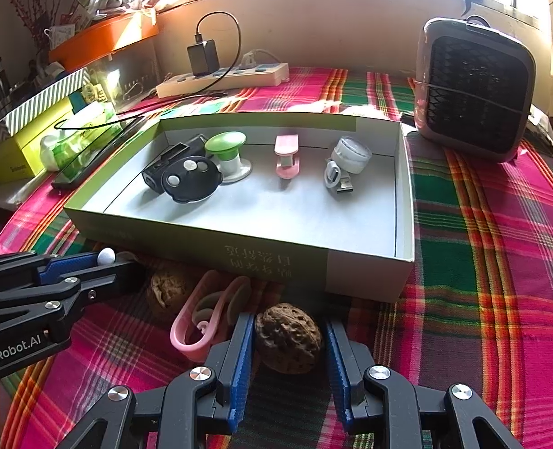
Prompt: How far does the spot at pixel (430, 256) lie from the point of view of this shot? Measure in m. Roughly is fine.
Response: about 0.15 meters

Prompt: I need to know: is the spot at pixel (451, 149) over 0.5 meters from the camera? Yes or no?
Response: no

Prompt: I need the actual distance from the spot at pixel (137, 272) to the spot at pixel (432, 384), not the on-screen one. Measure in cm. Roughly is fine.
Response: about 16 centimeters

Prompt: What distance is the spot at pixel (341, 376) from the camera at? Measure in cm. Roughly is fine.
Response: about 7 centimeters

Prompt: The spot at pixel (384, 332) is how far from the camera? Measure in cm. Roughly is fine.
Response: about 12 centimeters

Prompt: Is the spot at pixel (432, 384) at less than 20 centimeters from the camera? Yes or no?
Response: yes

